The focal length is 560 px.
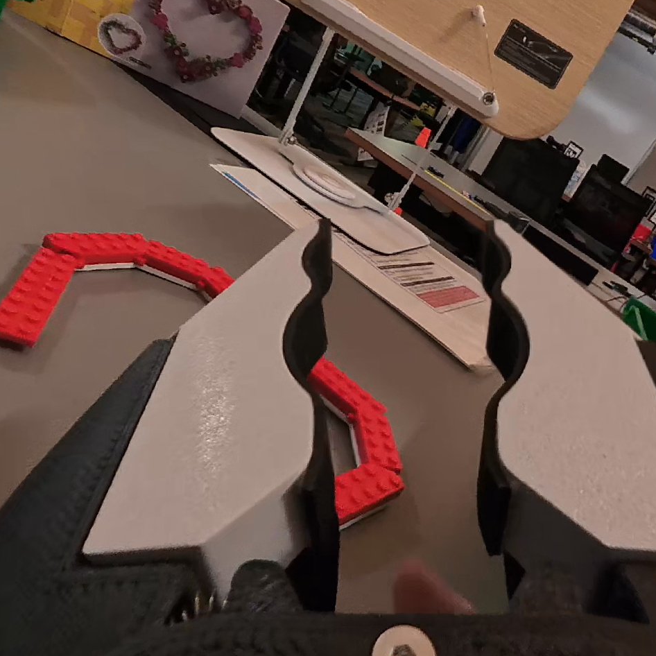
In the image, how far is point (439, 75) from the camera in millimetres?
491

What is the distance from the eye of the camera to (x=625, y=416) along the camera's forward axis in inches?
2.97

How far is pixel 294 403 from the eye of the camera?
0.09 metres

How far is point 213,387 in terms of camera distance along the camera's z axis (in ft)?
0.29

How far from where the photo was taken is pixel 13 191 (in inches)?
12.17

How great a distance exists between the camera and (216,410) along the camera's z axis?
0.281ft

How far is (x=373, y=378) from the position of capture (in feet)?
1.05

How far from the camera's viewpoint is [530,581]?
61 mm
